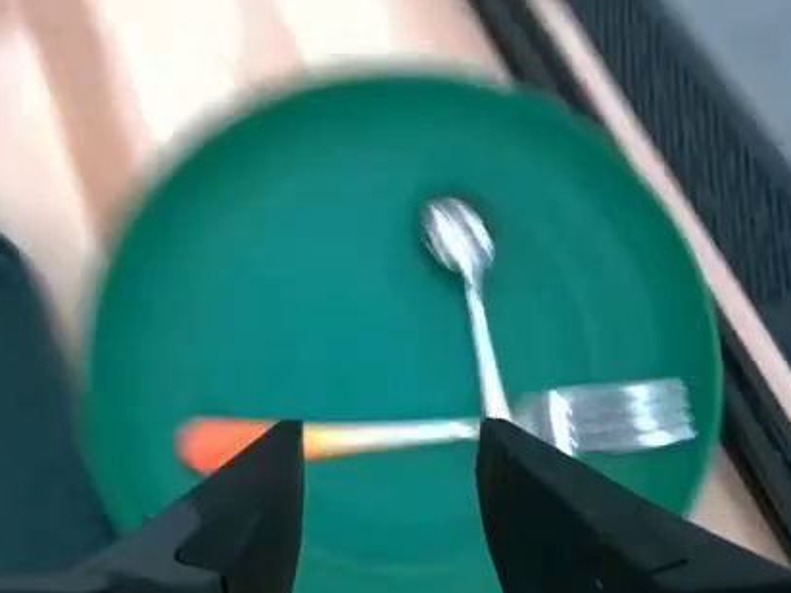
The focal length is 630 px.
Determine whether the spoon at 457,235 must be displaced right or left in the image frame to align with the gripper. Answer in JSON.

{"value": "left"}

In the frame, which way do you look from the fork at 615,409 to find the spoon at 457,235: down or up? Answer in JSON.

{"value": "up"}

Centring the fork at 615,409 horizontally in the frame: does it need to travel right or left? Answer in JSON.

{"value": "left"}

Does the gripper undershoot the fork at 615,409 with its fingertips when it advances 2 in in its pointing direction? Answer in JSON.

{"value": true}

